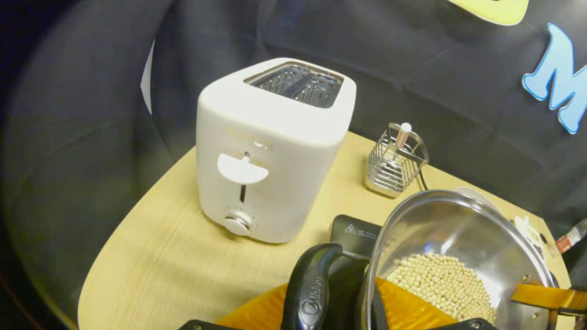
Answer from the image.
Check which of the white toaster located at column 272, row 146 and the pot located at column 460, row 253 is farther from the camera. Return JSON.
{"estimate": "pot"}
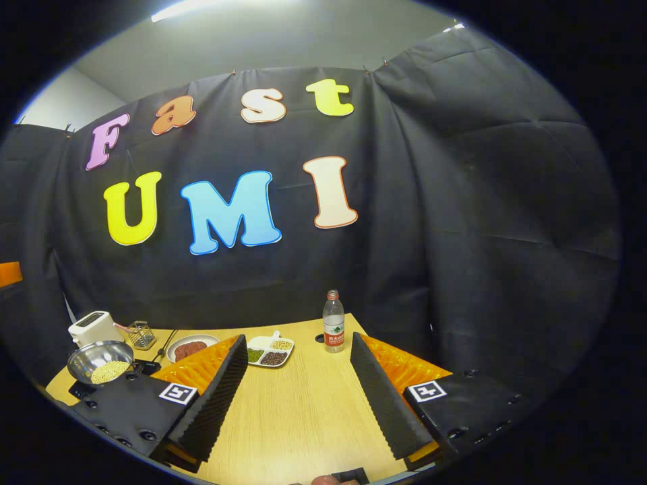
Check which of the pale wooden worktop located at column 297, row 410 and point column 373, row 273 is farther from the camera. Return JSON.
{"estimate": "point column 373, row 273"}
